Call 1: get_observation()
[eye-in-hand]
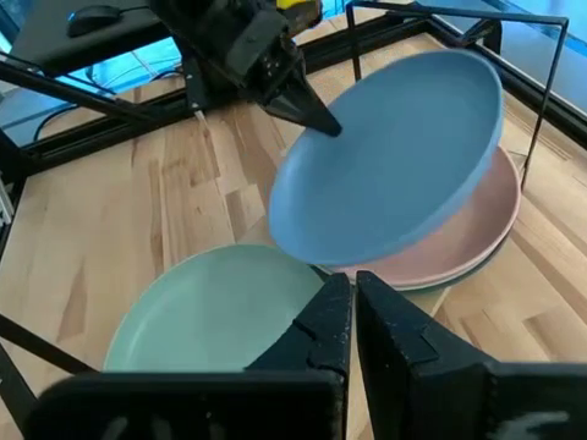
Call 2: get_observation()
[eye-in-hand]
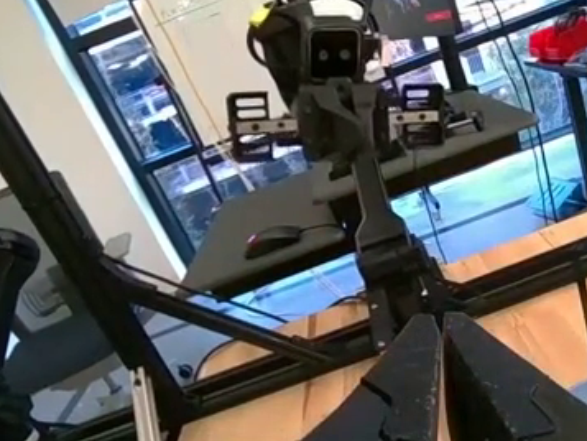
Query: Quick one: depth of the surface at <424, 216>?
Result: From the lens, the surface at <424, 216> is about 331.8 centimeters away.
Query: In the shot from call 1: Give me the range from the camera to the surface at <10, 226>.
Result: The surface at <10, 226> is at a depth of 59.5 centimeters.
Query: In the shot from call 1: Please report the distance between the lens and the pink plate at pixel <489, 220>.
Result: In camera coordinates, the pink plate at pixel <489, 220> has a depth of 31.5 centimeters.
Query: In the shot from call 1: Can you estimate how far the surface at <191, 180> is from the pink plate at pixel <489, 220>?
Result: From the pink plate at pixel <489, 220> to the surface at <191, 180> it is 39.6 centimeters.
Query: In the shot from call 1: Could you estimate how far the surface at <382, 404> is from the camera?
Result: In camera coordinates, the surface at <382, 404> has a depth of 7.4 centimeters.
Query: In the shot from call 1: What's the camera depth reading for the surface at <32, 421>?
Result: The distance between the lens and the surface at <32, 421> is 3.8 centimeters.
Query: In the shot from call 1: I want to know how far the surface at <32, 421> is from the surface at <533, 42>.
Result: The vector from the surface at <32, 421> to the surface at <533, 42> has a length of 272.1 centimeters.
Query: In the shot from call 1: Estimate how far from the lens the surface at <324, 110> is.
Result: The range from the camera to the surface at <324, 110> is 35.9 centimeters.
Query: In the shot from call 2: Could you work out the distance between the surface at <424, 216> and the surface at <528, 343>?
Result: Between the surface at <424, 216> and the surface at <528, 343>, the distance is 277.5 centimeters.
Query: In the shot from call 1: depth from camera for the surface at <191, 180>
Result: The camera is separated from the surface at <191, 180> by 56.4 centimeters.
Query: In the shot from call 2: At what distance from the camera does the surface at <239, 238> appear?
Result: The surface at <239, 238> appears at a camera distance of 123.3 centimeters.
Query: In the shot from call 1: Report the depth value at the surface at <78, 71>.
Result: The photo places the surface at <78, 71> at a depth of 89.2 centimeters.
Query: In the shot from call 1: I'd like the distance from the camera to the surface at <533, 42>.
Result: The distance from the camera to the surface at <533, 42> is 215.0 centimeters.
